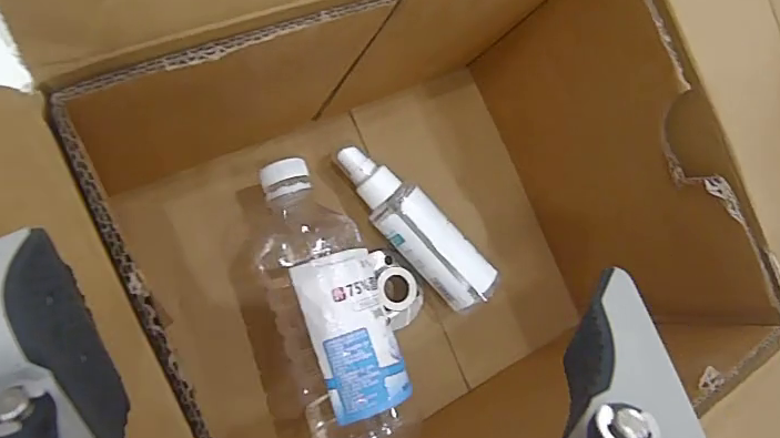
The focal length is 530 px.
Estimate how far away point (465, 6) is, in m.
0.280
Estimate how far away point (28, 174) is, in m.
0.167
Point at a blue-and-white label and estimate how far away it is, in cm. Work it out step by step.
Location: (357, 353)
Endpoints: (327, 257), (377, 412)
Apparent size = sqrt((377 - 327)^2 + (412 - 257)^2) = 163 px
True size ≈ 9.0 cm
Distance from the camera = focal length * true size / apparent size = 530 * 9.0 / 163 = 29.3 cm
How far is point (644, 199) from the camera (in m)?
0.329
